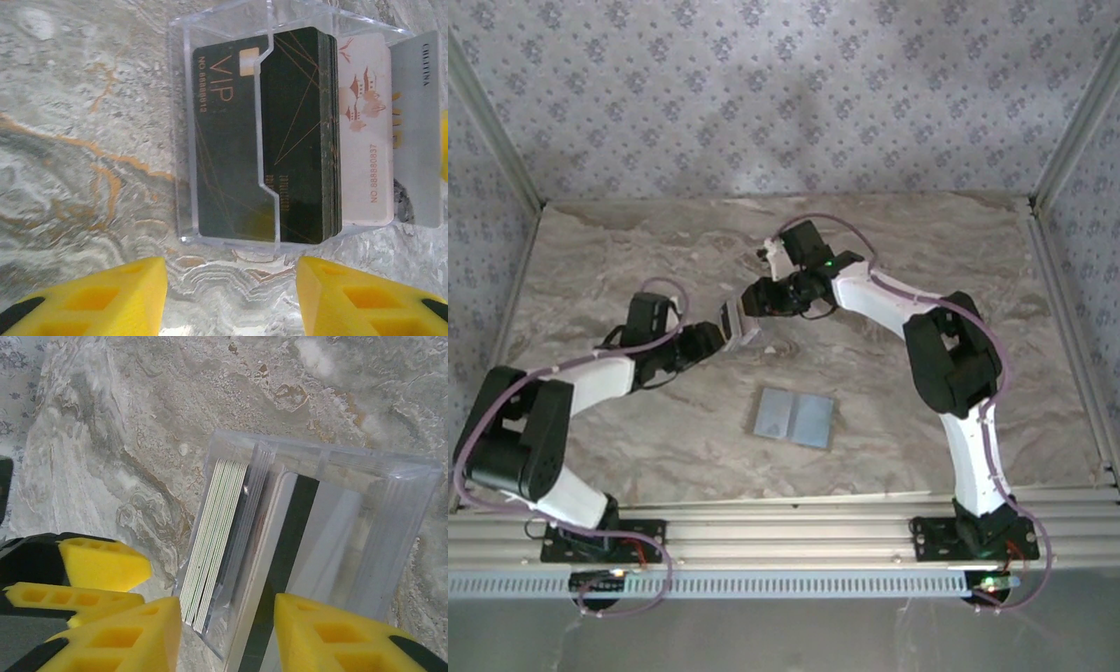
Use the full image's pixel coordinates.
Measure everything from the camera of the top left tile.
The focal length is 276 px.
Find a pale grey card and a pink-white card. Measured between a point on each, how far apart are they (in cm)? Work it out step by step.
Pale grey card: pixel (417, 133), depth ≈ 13.1 cm
Pink-white card: pixel (368, 126), depth ≈ 12.9 cm
Difference in the image plane ≈ 2.5 cm
Depth difference = 13.1 - 12.9 = 0.2 cm
Total distance = √(difference in the image plane² + depth difference²) = √(2.5² + 0.2²) = 2.5 cm
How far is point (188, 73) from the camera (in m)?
0.132
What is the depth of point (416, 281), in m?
0.341
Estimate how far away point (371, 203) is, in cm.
13.1
